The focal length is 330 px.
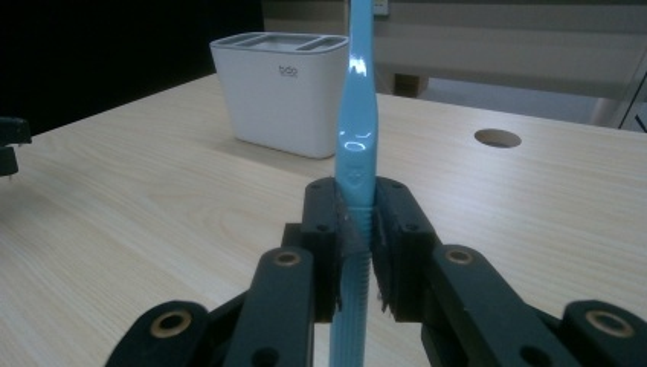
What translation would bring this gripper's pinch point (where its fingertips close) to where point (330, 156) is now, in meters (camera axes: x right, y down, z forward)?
(-0.001, -0.036, 0.252)

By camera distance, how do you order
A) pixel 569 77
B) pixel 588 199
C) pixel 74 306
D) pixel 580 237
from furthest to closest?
pixel 569 77 > pixel 588 199 > pixel 580 237 > pixel 74 306

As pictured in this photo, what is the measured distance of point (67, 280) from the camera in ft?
0.774

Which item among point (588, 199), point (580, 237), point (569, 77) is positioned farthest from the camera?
point (569, 77)

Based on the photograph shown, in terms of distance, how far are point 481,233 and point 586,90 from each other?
4.782 feet

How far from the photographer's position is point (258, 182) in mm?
329

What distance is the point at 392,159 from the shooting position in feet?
1.159

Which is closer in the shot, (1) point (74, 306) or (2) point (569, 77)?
(1) point (74, 306)

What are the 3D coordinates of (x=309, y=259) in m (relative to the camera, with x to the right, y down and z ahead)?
(-0.003, 0.015, 0.068)

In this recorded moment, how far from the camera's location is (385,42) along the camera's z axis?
5.398 feet

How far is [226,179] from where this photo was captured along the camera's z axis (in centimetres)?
33.8

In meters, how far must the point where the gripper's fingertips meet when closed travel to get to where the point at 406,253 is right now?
0.041

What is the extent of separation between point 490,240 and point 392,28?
1.566 m

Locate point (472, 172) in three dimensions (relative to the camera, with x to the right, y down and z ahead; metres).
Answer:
(0.146, -0.011, 0.324)

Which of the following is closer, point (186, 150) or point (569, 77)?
point (186, 150)

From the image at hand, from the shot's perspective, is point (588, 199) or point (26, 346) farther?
point (588, 199)

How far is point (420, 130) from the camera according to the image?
40.7 centimetres

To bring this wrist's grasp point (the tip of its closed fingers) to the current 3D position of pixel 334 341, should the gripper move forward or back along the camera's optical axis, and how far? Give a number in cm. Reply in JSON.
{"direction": "back", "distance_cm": 1.9}

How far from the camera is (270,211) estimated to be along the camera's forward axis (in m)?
0.290

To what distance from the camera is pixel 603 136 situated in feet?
1.214

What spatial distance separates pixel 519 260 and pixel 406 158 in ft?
0.511

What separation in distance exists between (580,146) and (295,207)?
0.315 m

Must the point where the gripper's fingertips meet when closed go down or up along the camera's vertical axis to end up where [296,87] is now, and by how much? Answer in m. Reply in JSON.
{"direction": "up", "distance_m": 0.097}

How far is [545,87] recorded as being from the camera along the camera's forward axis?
137.6 centimetres

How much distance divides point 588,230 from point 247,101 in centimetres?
32.8

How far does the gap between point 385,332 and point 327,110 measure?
21.1cm

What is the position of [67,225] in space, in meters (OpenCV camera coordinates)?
(-0.224, 0.037, 0.289)
